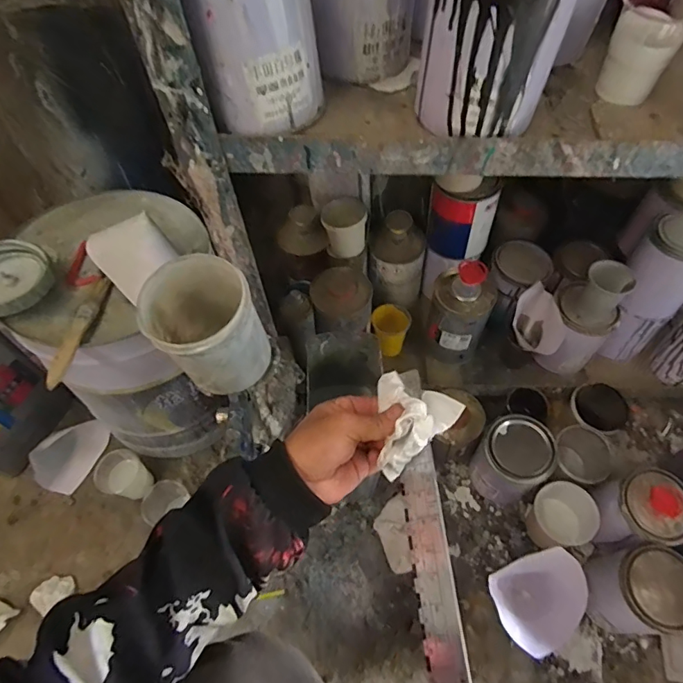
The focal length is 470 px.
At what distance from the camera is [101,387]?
61.0 cm

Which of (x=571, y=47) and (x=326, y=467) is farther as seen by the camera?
(x=571, y=47)

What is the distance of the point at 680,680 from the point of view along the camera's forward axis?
59.6 cm

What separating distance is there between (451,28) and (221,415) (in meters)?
0.415

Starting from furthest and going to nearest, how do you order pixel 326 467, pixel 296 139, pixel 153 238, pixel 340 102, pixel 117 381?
pixel 117 381 → pixel 153 238 → pixel 340 102 → pixel 296 139 → pixel 326 467

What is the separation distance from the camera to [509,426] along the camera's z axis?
709 mm

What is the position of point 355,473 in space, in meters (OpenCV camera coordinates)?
(0.013, 0.114, 0.399)

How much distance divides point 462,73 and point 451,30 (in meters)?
0.031

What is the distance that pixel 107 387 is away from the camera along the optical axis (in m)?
0.612

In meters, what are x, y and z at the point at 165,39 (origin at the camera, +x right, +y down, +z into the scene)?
(-0.123, -0.213, 0.351)

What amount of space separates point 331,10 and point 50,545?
2.711ft

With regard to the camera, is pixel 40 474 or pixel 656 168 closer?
pixel 656 168

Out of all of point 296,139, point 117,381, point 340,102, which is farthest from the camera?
point 117,381

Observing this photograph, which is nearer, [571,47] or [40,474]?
[571,47]

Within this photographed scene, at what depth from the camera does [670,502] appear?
2.019ft

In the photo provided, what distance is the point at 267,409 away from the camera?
0.682 metres

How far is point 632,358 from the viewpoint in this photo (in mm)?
831

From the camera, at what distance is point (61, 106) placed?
0.641m

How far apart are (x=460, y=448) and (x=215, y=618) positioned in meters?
0.504

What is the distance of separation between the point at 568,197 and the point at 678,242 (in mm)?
207

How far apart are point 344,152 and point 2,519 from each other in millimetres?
814

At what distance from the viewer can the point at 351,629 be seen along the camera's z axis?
682 mm

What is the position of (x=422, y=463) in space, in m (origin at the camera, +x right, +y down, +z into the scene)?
(0.065, 0.097, 0.366)
